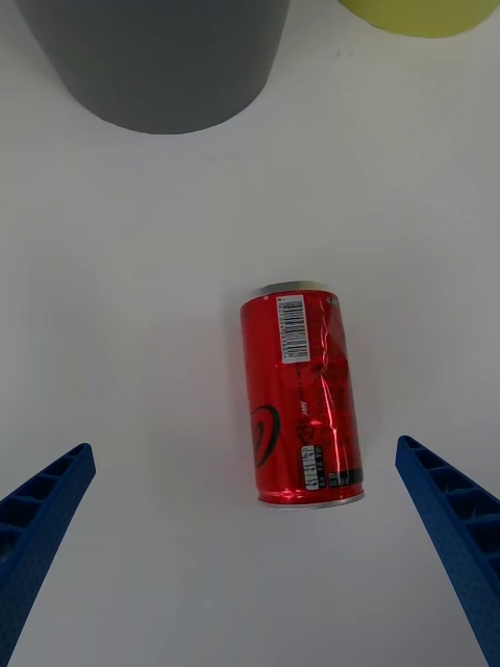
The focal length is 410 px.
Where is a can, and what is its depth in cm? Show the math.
Pixel: (303, 394)
Edges: (287, 282), (312, 506)
Size in pixels = sqrt((312 - 287)^2 + (506 - 282)^2) = 225 px
Physical size ≈ 10.3 cm
Distance = focal length * physical size / size in pixels = 410 * 10.3 / 225 = 18.8 cm
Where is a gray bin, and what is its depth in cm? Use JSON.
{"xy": [155, 58], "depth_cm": 21.3}
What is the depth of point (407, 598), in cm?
21.3
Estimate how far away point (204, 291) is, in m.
0.25
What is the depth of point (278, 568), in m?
0.21
